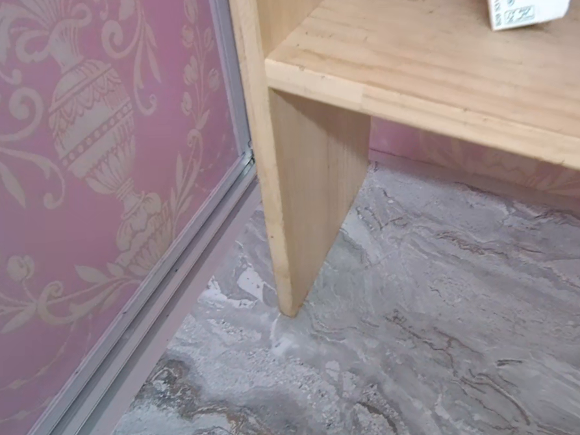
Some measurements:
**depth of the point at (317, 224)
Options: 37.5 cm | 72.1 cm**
37.5 cm

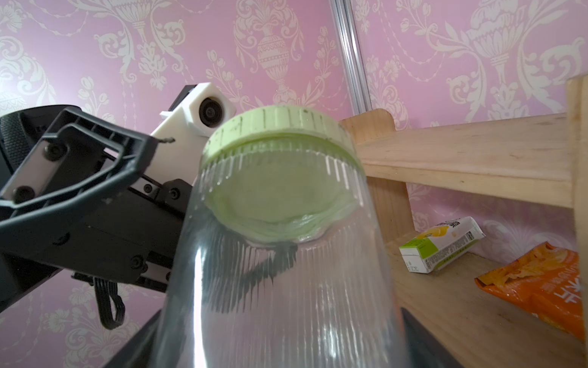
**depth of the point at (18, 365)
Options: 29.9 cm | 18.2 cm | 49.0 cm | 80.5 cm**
49.0 cm

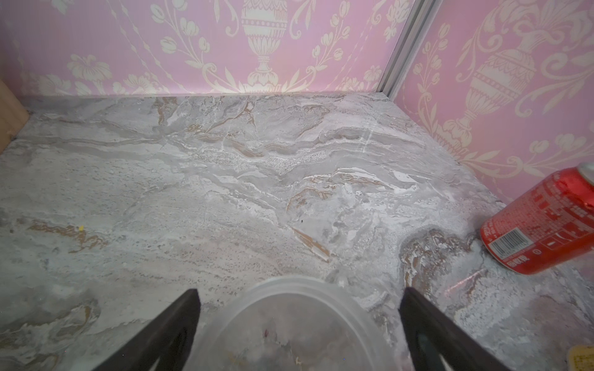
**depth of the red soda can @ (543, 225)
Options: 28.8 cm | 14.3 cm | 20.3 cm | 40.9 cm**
20.3 cm

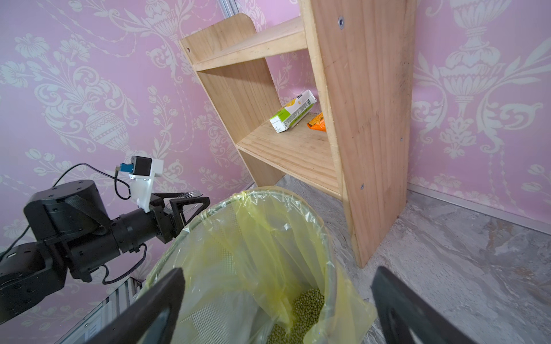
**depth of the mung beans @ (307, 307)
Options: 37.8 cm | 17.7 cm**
37.8 cm

